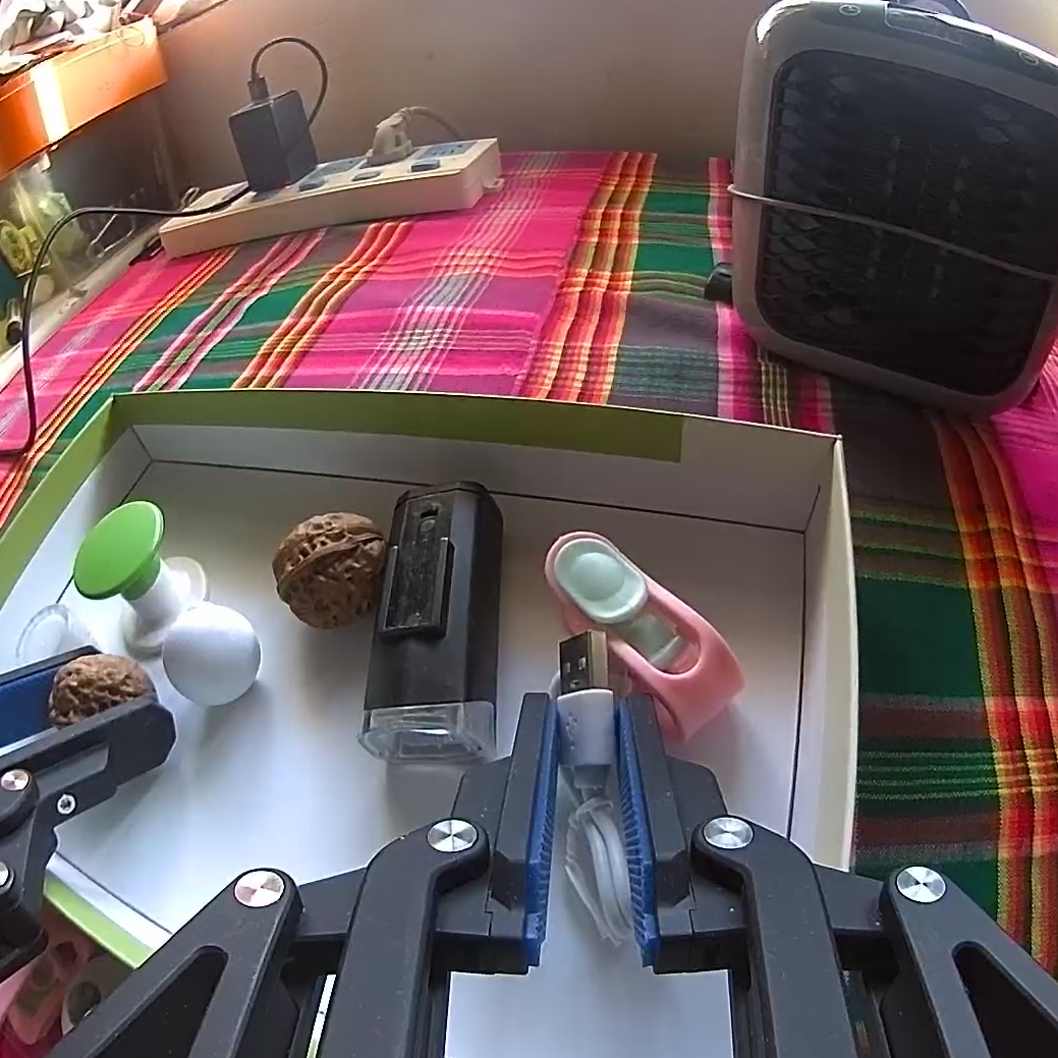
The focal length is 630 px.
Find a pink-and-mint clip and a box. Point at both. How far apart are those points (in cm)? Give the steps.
Pink-and-mint clip: pixel (666, 647), depth ≈ 12.5 cm
Box: pixel (598, 1056), depth ≈ 9.3 cm
Difference across the image ≈ 7.9 cm
Depth difference = 12.5 - 9.3 = 3.2 cm
Straight-line distance = √(difference across the image² + depth difference²) = √(7.9² + 3.2²) = 8.5 cm
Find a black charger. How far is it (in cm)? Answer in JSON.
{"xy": [270, 132], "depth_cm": 30.4}
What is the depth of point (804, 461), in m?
0.142
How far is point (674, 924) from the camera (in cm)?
6.6
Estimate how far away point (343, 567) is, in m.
0.140
